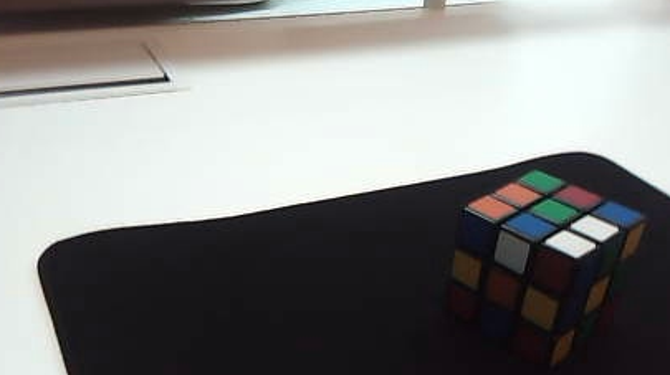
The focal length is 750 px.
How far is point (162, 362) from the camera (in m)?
0.315
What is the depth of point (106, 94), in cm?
54.8
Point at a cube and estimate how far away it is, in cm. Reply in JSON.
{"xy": [545, 246], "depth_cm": 29.9}
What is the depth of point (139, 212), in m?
0.419
